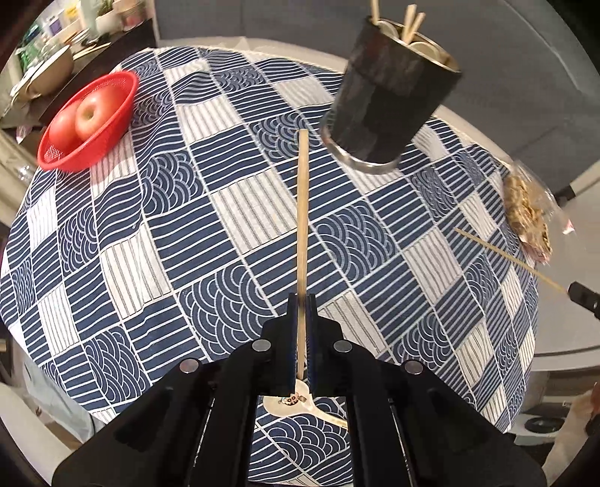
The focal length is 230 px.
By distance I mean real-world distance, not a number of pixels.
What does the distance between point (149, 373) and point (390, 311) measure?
9.66 inches

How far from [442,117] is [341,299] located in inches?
16.57

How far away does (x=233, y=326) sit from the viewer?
0.616ft

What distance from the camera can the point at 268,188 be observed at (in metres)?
0.231

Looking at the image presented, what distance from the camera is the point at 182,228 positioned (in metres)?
0.203

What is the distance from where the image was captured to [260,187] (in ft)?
0.755

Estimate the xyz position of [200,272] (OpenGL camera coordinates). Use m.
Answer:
(-0.089, -0.026, -0.196)

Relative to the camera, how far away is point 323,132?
26.4cm

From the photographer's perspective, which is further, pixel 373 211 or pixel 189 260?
pixel 373 211

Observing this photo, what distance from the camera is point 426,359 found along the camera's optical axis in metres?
0.207

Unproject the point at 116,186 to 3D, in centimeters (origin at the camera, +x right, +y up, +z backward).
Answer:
(-21.0, 6.6, -19.9)

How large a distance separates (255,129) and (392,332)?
0.275 metres

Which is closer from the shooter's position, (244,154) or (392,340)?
(392,340)

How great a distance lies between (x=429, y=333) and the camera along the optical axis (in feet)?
0.709

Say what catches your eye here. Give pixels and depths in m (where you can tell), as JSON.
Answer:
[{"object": "cluttered shelf", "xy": [56, 45]}, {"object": "white ceramic spoon", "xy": [300, 406], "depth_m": 0.172}, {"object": "red basket", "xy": [86, 120]}, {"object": "checked tablecloth", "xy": [187, 224], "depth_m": 0.205}, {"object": "wooden chopstick", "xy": [303, 224]}]

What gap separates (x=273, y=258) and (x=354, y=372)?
0.155 m

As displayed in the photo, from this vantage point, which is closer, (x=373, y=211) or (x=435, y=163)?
(x=373, y=211)

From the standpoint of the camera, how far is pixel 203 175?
22.3cm
